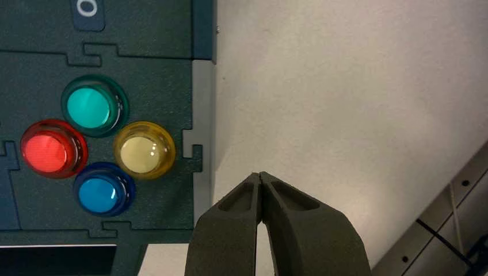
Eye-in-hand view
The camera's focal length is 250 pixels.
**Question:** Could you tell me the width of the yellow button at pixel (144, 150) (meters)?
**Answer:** Somewhere near 0.032 m.

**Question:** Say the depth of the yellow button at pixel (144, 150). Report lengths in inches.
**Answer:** Its depth is about 5.1 in.

